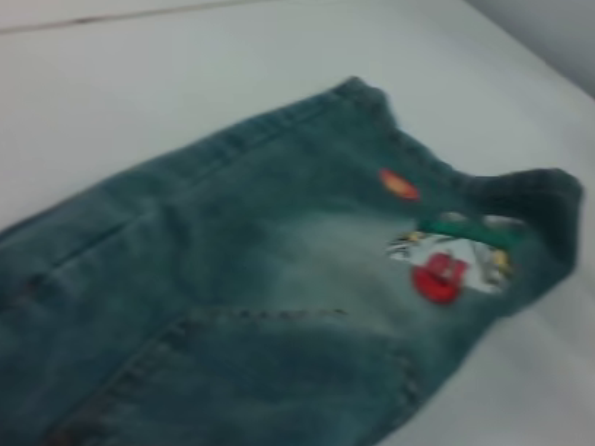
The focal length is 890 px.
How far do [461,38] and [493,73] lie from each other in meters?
0.050

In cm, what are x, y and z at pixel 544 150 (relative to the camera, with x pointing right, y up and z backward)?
(18.9, 5.5, -69.7)

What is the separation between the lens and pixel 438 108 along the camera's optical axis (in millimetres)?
666

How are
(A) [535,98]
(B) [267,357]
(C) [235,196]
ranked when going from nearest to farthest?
(B) [267,357] < (C) [235,196] < (A) [535,98]

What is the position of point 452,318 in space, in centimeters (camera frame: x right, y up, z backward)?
(7.2, -4.5, -41.9)

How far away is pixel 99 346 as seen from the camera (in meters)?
0.326

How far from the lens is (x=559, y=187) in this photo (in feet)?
1.709

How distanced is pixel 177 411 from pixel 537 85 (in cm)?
58.0

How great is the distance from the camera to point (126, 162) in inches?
17.23

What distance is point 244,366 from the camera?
1.136 feet

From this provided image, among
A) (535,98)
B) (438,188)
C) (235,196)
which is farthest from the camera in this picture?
(535,98)

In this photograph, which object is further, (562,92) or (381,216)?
(562,92)

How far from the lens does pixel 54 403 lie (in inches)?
11.68

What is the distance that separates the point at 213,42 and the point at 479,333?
0.877ft

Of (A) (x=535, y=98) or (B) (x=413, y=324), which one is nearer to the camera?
(B) (x=413, y=324)

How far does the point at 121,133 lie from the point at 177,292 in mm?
119

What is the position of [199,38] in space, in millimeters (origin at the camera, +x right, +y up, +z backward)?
(-63, 118, -571)

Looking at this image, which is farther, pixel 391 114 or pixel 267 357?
pixel 391 114

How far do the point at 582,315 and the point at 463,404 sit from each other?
15.1 centimetres

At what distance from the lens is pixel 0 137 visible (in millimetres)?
406

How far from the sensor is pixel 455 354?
1.318 feet

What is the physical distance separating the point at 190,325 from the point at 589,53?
0.625m

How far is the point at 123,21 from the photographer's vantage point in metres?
0.541
